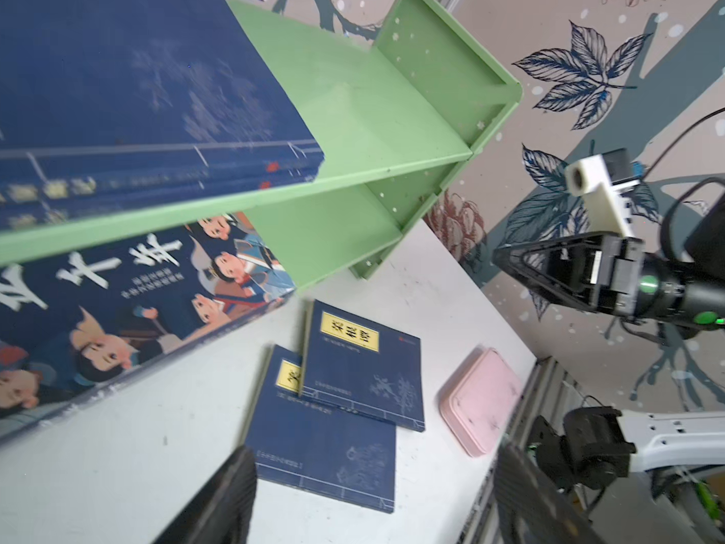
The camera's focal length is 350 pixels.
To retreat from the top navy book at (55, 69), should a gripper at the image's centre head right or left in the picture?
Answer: right
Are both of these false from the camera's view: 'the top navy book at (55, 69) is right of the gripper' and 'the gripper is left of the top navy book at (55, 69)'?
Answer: yes
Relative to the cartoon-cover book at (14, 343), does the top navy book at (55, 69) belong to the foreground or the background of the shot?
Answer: the foreground
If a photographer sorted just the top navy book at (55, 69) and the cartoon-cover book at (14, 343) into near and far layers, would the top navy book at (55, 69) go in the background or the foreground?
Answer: the foreground
